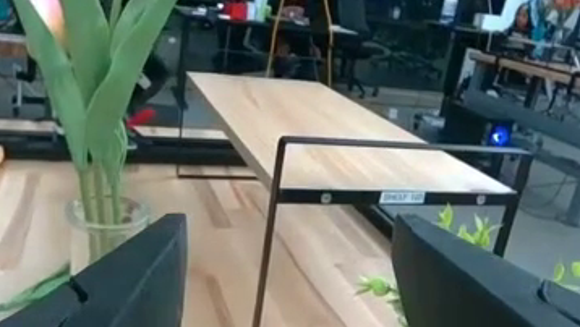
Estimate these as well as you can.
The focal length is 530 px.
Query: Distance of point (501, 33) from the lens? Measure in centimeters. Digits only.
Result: 366.3
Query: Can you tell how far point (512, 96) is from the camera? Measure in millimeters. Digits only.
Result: 3627
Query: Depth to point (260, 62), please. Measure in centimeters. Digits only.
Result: 377.5
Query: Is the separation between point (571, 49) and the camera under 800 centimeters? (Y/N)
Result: Y
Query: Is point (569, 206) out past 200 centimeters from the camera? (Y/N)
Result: Y
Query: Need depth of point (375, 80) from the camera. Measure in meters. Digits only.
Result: 5.039
